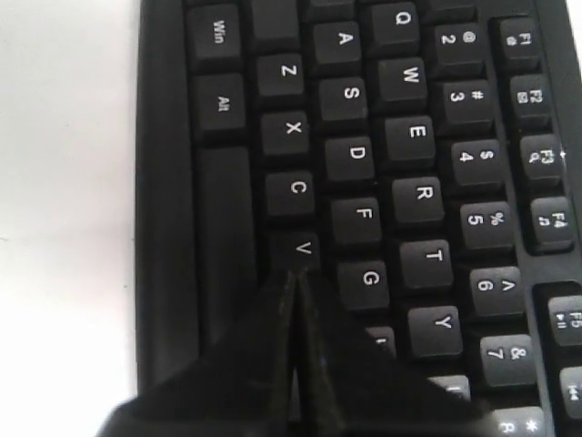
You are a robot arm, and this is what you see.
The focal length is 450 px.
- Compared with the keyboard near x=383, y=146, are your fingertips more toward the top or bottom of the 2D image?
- The fingertips are closer to the bottom edge than the keyboard near x=383, y=146.
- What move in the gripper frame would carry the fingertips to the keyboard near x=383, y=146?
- Move the gripper 1.1 inches right, 1.6 inches up and 1.4 inches forward.
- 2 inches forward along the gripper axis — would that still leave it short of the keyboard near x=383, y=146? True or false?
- False
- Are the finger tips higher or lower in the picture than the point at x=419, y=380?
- In the picture, the finger tips appear higher than the point at x=419, y=380.
